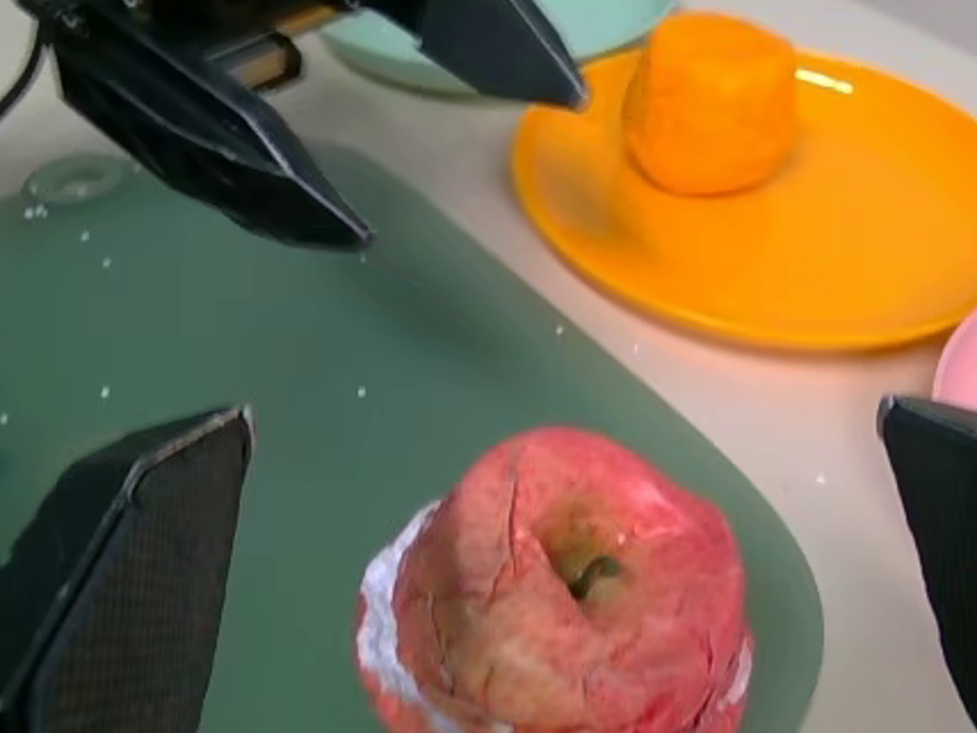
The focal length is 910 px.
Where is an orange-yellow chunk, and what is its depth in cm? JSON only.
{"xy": [713, 99], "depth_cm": 33.4}
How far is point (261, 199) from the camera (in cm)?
17.2
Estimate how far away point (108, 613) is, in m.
0.064
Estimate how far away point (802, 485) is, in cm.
25.9
